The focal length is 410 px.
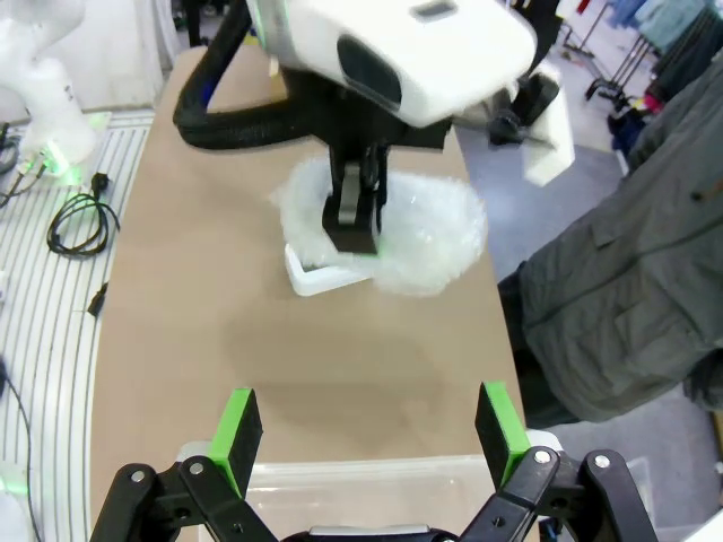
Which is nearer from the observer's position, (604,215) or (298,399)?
(298,399)

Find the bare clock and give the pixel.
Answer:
(318, 274)

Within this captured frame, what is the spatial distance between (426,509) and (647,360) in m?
0.383

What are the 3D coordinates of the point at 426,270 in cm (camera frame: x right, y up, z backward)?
(4.7, 0.6, -29.8)

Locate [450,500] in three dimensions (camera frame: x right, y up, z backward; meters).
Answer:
(0.113, -0.286, -0.468)

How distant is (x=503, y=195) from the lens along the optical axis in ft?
6.482

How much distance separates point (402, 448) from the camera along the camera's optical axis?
496 millimetres

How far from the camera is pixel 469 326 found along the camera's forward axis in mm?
593

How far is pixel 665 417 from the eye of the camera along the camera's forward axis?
59.18 inches

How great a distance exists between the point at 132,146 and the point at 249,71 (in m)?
0.319

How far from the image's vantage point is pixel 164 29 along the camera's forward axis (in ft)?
5.654

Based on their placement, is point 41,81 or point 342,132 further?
point 41,81

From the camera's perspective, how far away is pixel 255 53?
82.0 cm

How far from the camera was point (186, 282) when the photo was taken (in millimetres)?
549

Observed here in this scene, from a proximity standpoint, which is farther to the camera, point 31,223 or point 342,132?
point 31,223

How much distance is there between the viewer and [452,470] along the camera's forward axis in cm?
41.1

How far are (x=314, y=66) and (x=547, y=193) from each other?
2.200 metres

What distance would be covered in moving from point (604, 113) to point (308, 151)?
9.777ft
